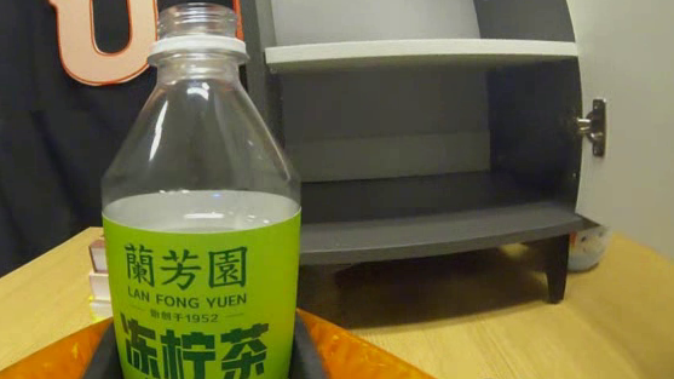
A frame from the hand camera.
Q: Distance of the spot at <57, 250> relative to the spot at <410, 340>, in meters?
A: 0.626m
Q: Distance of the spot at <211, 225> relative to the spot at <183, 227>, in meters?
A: 0.007m
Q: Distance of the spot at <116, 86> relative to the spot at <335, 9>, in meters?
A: 0.505m
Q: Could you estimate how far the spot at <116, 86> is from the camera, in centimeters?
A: 70.2cm
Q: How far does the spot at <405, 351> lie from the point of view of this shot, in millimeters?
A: 375mm
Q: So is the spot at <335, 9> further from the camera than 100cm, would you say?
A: no
